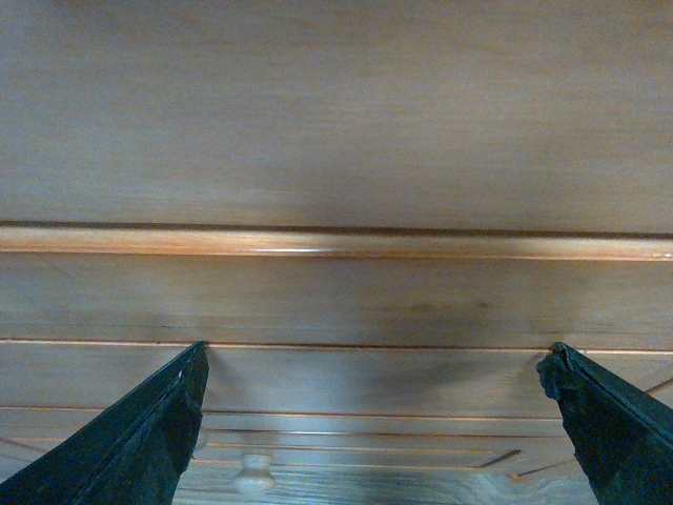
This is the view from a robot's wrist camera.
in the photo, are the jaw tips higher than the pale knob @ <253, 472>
Yes
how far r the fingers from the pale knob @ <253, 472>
Roughly 16.7 cm
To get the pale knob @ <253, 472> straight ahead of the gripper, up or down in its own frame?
Down
